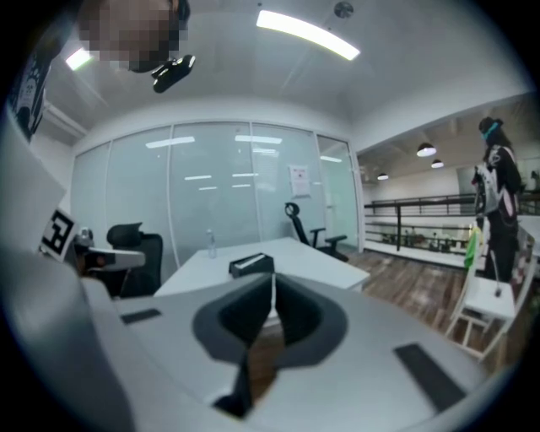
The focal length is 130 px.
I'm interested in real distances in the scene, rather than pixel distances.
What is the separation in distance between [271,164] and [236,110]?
1003mm

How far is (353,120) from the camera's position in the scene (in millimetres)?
2098

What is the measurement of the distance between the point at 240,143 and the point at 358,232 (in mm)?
2613

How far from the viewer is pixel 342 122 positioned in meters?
2.173

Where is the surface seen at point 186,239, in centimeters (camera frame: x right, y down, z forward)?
(-105.1, 31.3, 135.3)

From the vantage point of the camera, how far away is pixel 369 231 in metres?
2.716

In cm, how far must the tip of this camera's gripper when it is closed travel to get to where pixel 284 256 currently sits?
82.6

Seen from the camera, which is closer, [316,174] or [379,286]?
[379,286]

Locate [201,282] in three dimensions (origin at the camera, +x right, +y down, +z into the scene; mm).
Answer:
(-386, 368, 577)

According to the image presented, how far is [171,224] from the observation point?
1297 mm

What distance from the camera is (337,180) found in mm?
2100

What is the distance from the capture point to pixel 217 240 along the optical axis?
146.6cm

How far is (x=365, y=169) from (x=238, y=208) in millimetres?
4186

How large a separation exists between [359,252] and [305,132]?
252.4 centimetres

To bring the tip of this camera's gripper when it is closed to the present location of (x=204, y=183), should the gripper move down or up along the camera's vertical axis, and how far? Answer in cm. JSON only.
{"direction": "up", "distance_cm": 42.2}

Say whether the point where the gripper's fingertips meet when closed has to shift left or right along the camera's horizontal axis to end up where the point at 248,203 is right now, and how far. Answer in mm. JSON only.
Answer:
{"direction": "left", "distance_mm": 311}

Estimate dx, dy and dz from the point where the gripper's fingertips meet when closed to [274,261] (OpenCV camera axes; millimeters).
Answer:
(15, 266, 696)

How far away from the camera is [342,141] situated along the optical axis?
2.167 metres

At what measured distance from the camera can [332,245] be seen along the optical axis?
1.224 metres

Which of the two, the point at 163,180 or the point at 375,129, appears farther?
the point at 375,129

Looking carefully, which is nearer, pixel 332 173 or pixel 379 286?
pixel 379 286

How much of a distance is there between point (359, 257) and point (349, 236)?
46.1 cm

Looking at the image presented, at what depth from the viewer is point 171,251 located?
1287 mm

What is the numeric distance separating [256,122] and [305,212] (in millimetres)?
1510

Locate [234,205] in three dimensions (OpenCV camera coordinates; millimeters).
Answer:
(-479, -100, 1540)
